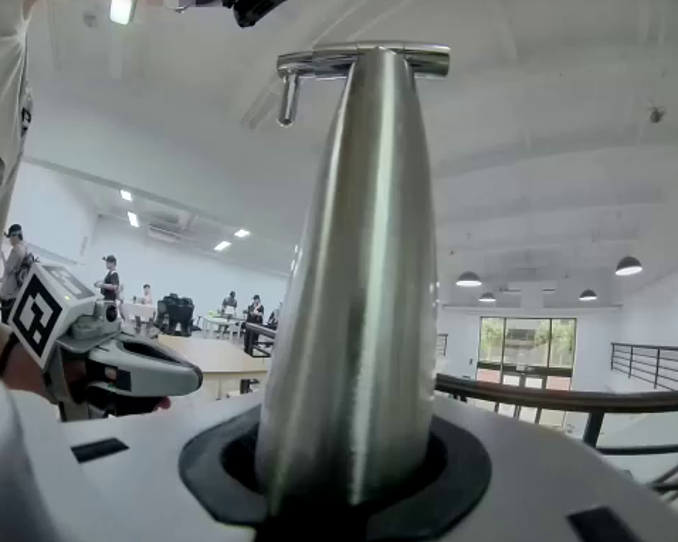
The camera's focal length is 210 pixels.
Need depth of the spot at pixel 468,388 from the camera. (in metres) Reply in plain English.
The distance from the camera to the spot at pixel 468,388 is 0.81 meters.

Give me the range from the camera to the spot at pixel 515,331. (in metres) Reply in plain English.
Seen from the camera, the spot at pixel 515,331 lies at a depth of 6.02 meters.

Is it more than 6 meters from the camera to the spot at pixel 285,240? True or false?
False.

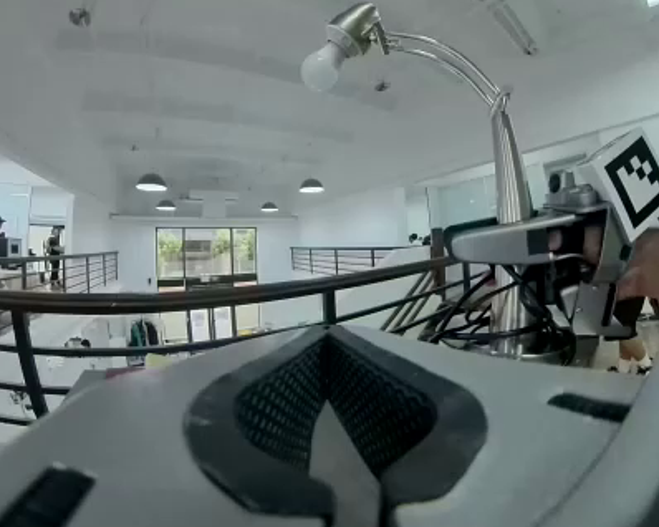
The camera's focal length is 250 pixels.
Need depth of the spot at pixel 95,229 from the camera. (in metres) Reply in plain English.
The distance from the camera to the spot at pixel 95,229 is 4.84 meters.

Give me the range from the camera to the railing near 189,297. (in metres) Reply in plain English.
Seen from the camera, the railing near 189,297 lies at a depth of 0.98 meters.

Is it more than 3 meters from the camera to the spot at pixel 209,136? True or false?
True.

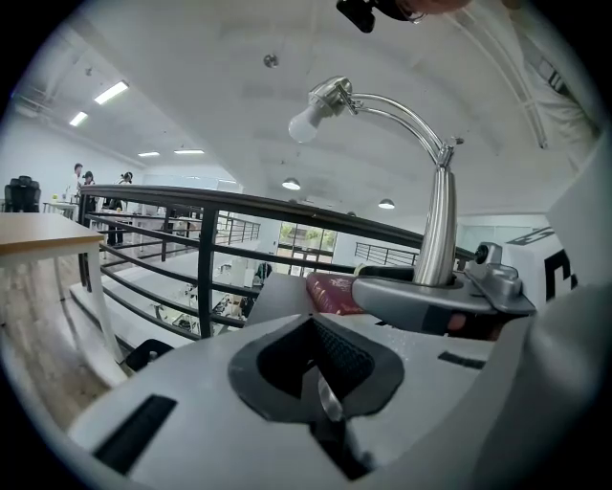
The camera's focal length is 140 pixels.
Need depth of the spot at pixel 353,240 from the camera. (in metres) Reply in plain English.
The distance from the camera to the spot at pixel 353,240 is 7.94 meters.

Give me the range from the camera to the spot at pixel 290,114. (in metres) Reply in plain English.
Seen from the camera, the spot at pixel 290,114 lies at a depth of 2.78 meters.

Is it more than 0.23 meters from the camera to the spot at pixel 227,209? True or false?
True.

